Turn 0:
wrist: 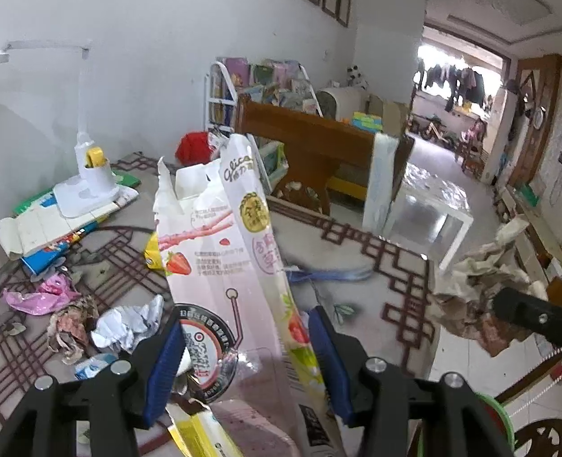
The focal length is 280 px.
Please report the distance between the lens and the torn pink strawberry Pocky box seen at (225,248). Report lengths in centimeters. 9.8
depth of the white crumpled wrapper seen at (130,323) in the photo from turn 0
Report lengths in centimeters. 26.8
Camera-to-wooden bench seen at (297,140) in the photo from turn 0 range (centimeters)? 60.9
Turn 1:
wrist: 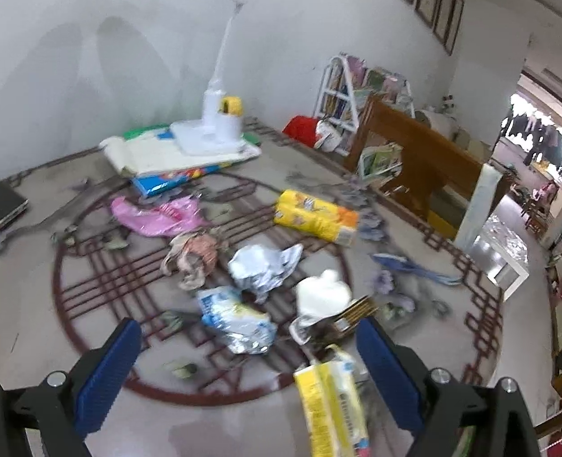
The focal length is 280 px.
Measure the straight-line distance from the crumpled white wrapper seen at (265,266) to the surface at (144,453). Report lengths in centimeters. 23.6
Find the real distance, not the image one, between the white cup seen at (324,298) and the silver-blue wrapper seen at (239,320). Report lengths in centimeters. 8.8
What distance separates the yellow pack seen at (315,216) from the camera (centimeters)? 43.5
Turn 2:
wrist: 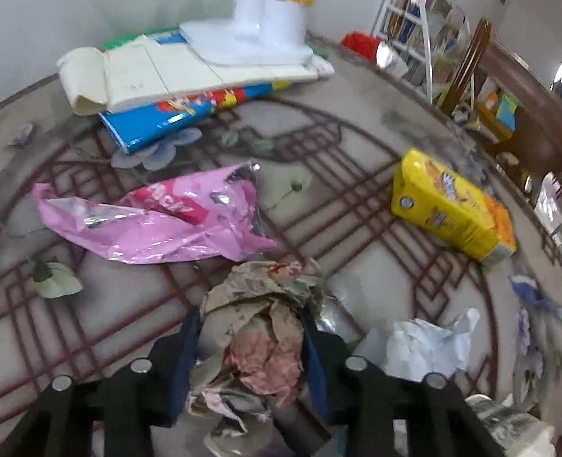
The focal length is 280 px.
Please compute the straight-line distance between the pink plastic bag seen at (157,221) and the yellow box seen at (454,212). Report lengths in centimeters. 21.5
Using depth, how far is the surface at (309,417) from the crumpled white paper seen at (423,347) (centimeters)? 7.0
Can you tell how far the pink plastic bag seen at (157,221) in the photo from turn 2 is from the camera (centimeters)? 14.0
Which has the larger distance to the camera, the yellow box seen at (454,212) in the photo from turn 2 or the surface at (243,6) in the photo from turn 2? surface at (243,6) in the photo from turn 2
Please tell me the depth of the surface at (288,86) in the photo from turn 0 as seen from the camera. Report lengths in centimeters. 141.0
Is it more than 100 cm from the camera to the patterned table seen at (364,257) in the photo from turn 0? No
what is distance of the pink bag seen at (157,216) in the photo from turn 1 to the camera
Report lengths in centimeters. 36.4
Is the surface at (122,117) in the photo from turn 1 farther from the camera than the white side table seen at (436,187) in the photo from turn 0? No
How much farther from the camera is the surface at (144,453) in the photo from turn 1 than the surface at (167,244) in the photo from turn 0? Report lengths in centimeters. 5.8
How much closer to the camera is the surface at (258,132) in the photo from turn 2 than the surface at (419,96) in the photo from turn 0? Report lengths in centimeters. 446.3
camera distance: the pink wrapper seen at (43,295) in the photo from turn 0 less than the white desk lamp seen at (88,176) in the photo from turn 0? Yes
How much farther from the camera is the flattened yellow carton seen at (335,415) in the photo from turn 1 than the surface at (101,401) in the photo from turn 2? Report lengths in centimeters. 15.1
